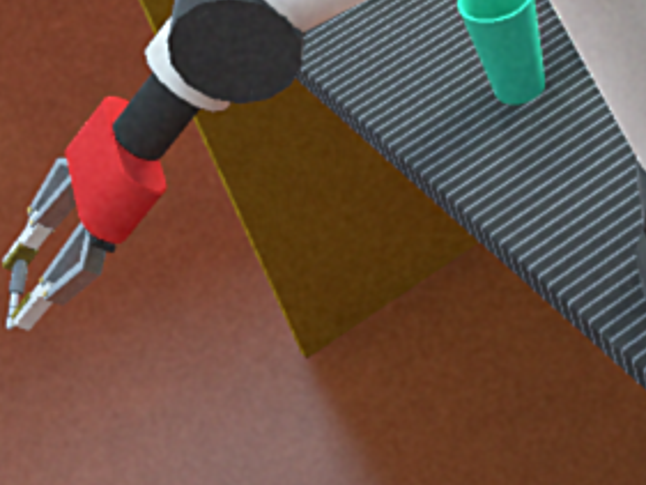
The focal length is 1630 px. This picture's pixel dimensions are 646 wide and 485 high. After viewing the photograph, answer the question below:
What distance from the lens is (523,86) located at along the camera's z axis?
146.4 cm

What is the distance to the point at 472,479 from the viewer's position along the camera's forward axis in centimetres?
228.7

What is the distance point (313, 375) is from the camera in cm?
250.8

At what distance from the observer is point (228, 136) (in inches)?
88.07

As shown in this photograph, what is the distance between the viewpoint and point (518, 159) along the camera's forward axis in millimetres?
1431

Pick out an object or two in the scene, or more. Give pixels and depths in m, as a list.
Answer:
- cup (504, 37): 1.417 m

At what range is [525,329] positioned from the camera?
2.446 meters
